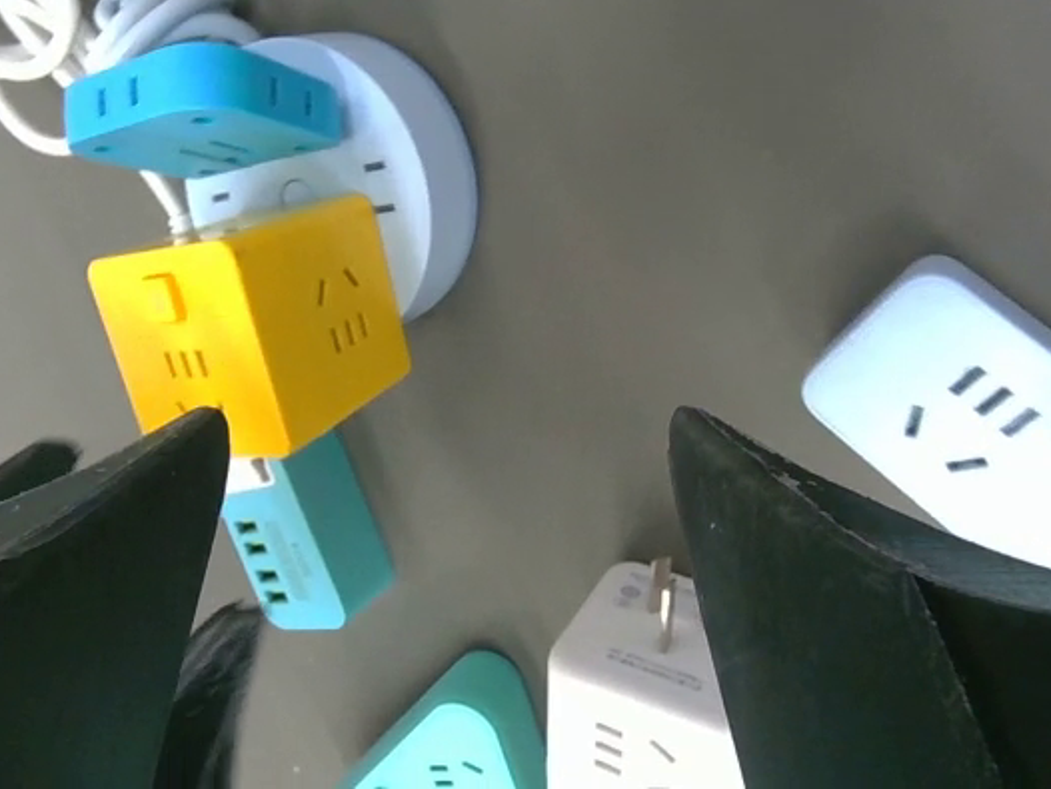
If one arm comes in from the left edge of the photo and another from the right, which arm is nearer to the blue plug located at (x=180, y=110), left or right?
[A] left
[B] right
A
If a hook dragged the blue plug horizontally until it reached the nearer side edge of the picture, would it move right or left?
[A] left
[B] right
A
